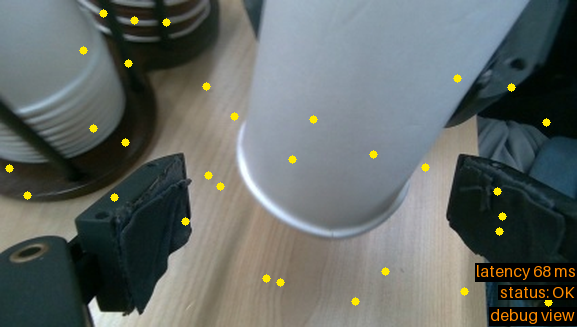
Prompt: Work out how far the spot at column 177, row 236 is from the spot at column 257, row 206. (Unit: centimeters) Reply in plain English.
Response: It comes to 9.9 cm.

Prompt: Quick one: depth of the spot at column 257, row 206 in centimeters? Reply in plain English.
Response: 18.4 cm.

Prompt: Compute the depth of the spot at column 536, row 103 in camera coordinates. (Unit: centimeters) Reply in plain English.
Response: Estimated at 28.8 cm.

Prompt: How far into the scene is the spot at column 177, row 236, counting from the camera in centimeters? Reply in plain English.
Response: That's 8.5 cm.

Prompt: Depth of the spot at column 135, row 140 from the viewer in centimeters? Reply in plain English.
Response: The depth is 17.2 cm.

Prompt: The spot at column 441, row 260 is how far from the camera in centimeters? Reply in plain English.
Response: About 19.7 cm from the camera.

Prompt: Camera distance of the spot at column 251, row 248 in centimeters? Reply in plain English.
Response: The spot at column 251, row 248 sits about 17.2 cm away.

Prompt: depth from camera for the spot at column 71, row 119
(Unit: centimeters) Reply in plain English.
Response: Somewhere near 13.7 cm.

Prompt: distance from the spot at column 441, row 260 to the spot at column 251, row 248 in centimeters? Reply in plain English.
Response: Around 12.8 cm.

